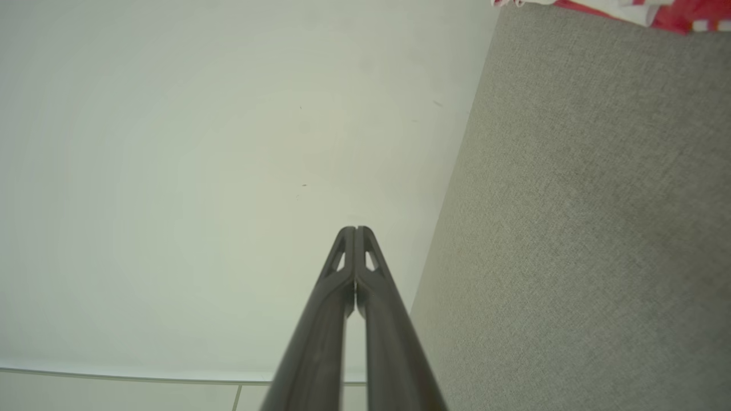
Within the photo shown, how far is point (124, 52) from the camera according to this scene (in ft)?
1.382

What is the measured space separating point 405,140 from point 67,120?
0.609 meters

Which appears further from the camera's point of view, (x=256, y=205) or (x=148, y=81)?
(x=256, y=205)

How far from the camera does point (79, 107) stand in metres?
0.468

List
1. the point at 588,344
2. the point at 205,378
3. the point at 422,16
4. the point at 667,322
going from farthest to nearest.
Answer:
the point at 205,378, the point at 422,16, the point at 588,344, the point at 667,322

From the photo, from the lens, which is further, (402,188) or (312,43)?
(402,188)

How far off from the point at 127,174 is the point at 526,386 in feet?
2.360

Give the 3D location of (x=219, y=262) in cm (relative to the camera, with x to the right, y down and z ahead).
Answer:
(-35.8, 14.7, 69.3)

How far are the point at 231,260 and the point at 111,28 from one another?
0.498 metres

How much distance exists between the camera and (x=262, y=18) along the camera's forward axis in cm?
40.8

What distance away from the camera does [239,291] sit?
0.755 meters

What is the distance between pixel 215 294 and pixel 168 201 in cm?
31.0

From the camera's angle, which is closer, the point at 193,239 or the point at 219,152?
the point at 219,152

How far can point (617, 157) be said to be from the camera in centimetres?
14.9

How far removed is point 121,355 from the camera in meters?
0.962

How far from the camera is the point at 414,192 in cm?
57.3

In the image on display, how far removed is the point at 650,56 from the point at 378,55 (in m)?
0.357

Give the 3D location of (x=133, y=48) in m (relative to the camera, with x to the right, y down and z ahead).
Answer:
(-0.358, -0.240, 0.419)

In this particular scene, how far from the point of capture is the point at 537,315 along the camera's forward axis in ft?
0.666

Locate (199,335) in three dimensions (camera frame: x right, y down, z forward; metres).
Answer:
(-0.522, 0.419, 0.874)

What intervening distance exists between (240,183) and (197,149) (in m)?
0.098

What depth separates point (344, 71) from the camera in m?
0.446

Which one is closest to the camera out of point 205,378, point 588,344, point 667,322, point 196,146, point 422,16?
point 667,322
